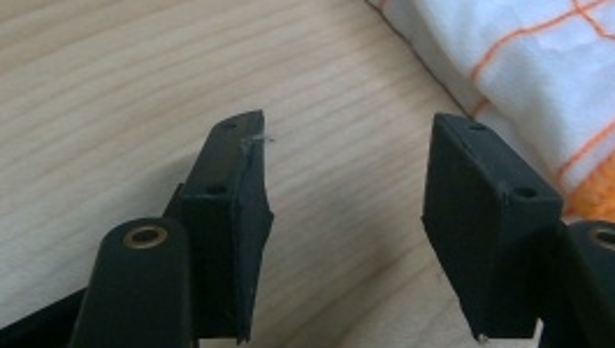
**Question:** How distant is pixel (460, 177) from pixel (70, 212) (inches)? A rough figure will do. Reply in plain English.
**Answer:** Measured in 3D, the distance from pixel (70, 212) to pixel (460, 177) is 3 in.

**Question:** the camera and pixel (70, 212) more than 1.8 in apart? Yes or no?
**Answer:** yes

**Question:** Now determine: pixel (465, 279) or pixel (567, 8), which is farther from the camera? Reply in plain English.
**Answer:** Of pixel (465, 279) and pixel (567, 8), the more remote from the camera is pixel (567, 8).

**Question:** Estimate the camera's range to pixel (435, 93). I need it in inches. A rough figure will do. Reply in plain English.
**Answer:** Along the camera's viewing axis, pixel (435, 93) is 6 in out.

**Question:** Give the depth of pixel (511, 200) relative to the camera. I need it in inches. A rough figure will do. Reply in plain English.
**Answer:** The depth of pixel (511, 200) is 3 in.

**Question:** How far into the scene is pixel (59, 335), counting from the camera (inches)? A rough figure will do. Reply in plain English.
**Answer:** Pixel (59, 335) appears at a camera distance of 3 in.

